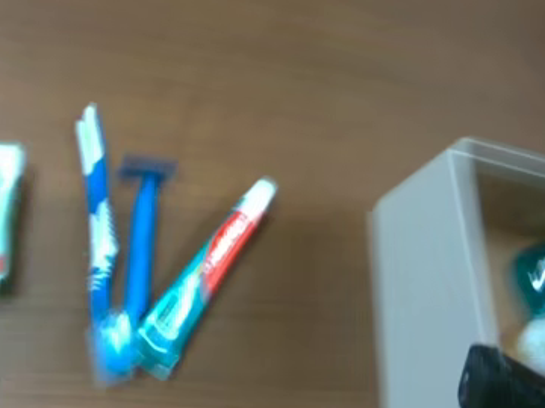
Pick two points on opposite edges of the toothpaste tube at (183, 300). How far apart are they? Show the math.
Actual size: about 13.7 cm
Opposite edges: (144, 368), (248, 191)
Size in the image = sqrt((248 - 144)^2 + (368 - 191)^2) = 205 px
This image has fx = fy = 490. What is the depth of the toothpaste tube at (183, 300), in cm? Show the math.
Distance from the camera = focal length * actual size / size in the image = 490 * 13.7 / 205 = 32.7 cm
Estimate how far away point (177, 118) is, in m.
0.384
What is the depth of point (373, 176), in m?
0.416
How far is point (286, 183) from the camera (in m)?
0.387
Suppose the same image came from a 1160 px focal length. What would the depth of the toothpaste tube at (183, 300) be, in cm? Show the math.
Distance from the camera = focal length * actual size / size in the image = 1160 * 13.7 / 205 = 77.5 cm
